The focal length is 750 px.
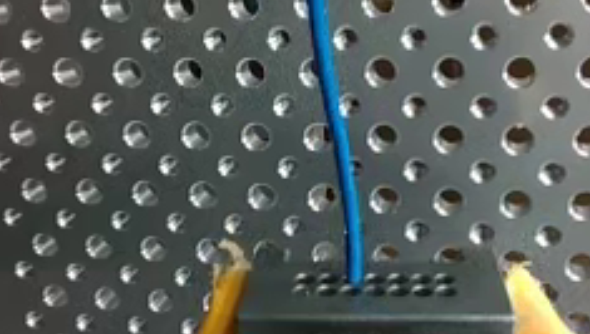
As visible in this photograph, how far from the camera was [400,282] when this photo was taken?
0.117m

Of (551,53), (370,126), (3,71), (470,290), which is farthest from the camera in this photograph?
(3,71)

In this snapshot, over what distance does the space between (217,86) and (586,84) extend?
10.9 cm

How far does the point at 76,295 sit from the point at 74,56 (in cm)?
8.6

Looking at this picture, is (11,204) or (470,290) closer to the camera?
(470,290)

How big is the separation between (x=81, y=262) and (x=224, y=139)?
0.073 metres

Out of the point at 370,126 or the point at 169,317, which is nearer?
the point at 370,126

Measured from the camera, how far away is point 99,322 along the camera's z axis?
277mm

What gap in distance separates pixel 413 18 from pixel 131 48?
3.43 inches

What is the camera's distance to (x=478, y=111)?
21.9cm

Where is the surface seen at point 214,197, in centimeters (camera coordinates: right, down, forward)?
(-2.6, 1.0, 25.3)

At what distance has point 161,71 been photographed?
0.239m

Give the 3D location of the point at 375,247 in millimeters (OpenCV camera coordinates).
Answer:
(26, 26, 240)

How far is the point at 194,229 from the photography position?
0.254 m

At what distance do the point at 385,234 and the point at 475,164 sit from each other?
0.121 feet

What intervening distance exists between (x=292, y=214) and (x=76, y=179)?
74 mm

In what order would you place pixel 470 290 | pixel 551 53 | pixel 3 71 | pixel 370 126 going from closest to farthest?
pixel 470 290, pixel 551 53, pixel 370 126, pixel 3 71

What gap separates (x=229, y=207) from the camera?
248 mm

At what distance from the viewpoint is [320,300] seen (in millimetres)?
112

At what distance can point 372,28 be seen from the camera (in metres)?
0.218

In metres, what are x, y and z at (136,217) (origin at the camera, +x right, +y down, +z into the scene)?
(-0.053, 0.017, 0.259)

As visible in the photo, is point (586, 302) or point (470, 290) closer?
point (470, 290)

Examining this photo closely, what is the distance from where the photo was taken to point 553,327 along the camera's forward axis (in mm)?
112
